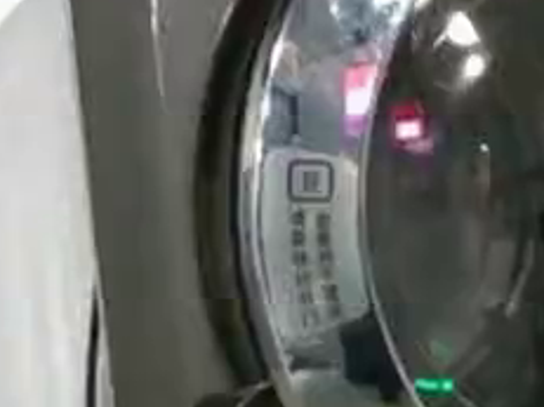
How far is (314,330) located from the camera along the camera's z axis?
0.422 metres

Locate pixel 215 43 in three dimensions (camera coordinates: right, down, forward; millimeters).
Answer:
(-30, -93, 470)

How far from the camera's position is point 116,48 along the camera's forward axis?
474 mm

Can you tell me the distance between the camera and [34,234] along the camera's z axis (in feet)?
3.933

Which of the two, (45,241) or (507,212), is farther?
(45,241)

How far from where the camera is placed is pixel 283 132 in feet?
1.393

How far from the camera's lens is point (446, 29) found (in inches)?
20.31

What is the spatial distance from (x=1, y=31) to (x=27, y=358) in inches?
18.44

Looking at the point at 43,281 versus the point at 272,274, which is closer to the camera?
the point at 272,274

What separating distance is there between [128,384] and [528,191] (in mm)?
293

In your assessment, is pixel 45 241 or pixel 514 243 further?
pixel 45 241

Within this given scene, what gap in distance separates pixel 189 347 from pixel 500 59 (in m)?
0.282

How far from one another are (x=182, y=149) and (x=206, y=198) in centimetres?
3.1

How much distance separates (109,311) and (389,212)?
7.13 inches

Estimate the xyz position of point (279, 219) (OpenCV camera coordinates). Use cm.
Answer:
(0.6, 0.9, 42.2)

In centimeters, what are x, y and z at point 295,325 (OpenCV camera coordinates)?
(1.4, 6.6, 42.1)

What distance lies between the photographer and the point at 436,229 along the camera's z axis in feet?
1.687

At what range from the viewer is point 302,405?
422 millimetres

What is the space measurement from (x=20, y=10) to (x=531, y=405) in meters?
0.980

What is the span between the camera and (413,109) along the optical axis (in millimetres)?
509

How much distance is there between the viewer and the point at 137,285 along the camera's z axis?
0.475 metres
